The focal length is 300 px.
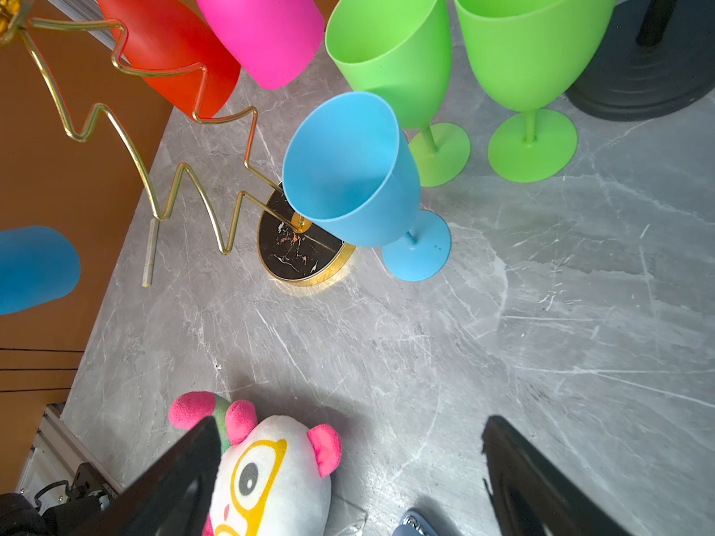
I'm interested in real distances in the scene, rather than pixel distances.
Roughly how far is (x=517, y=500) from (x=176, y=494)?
0.086 meters

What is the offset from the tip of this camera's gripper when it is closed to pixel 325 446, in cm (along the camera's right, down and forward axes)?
(-2.6, 10.1, 17.6)

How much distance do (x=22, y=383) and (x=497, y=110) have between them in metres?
0.914

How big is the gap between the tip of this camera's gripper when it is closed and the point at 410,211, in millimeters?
140

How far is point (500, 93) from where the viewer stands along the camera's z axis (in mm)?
203

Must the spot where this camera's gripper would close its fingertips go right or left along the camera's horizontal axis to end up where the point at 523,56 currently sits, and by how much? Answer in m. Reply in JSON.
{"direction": "right", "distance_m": 0.096}

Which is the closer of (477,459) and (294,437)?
(477,459)

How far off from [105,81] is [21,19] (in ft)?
2.107

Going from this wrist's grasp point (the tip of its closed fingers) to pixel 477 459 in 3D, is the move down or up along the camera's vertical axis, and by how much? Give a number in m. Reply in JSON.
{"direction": "down", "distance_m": 0.099}

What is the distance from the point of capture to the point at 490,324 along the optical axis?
0.272m

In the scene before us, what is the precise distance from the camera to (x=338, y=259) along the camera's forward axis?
34.4 cm

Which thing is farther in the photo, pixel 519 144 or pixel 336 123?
pixel 519 144

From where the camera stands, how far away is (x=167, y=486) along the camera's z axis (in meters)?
0.070

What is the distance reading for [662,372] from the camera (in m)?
0.216

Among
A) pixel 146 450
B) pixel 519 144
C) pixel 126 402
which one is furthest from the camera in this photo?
pixel 126 402

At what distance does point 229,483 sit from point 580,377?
30.1 cm

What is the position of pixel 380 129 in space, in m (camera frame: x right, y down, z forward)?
(0.016, -0.090, 0.205)

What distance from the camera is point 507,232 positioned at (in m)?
0.284

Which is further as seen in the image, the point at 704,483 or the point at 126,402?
the point at 126,402

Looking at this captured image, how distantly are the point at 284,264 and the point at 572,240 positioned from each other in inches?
11.79

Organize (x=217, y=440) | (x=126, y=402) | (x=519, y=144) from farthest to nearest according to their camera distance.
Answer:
(x=126, y=402) → (x=519, y=144) → (x=217, y=440)

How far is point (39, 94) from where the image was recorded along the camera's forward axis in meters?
0.542

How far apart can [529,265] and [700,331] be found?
0.109 meters

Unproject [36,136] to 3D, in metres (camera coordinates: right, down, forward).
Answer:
(-0.605, -0.232, 0.545)

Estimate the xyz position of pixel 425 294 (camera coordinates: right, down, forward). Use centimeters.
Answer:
(6.8, 2.4, 30.6)

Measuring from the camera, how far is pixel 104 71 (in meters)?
0.620

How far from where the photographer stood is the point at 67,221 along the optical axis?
596 millimetres
